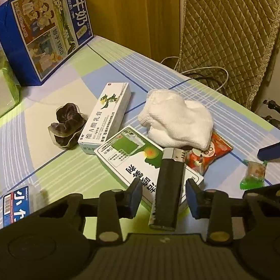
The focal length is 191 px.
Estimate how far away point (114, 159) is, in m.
0.198
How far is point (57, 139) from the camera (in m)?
0.241
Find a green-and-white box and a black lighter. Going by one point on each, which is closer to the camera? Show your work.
Green-and-white box: at (131, 156), depth ≈ 20.0 cm
Black lighter: at (168, 188), depth ≈ 15.8 cm
Comparison: 15.8 < 20.0
Answer: black lighter
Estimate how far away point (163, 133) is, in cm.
22.0
